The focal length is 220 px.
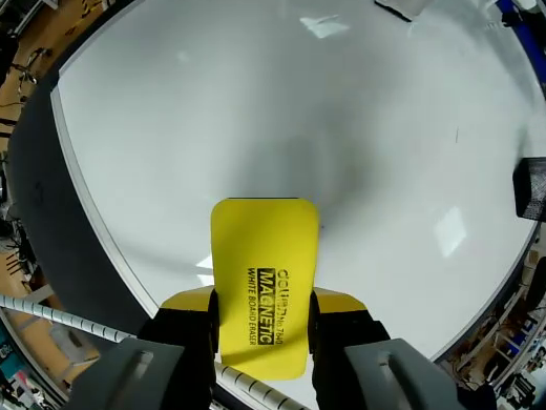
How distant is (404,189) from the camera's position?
162 millimetres

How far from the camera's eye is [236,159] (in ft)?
0.508

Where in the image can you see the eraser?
(264, 273)

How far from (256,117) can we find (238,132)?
17 mm

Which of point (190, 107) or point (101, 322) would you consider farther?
point (101, 322)

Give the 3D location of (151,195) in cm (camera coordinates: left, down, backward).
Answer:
(9.5, -0.7, -15.6)

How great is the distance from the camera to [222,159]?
0.507ft

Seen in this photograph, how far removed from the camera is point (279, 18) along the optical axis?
5.55 inches

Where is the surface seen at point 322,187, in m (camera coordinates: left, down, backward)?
(-0.037, -0.012, -0.159)

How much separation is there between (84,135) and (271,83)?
0.592 ft

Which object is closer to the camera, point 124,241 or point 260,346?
point 260,346

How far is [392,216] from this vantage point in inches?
6.46

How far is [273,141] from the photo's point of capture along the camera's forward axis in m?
0.154

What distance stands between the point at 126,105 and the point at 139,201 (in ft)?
0.278

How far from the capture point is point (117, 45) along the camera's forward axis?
5.36 inches

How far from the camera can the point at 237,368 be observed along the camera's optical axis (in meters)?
0.099

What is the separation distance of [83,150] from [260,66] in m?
0.180

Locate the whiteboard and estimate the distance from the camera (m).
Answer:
(290, 95), 0.150 m

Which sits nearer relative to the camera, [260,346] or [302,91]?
[260,346]
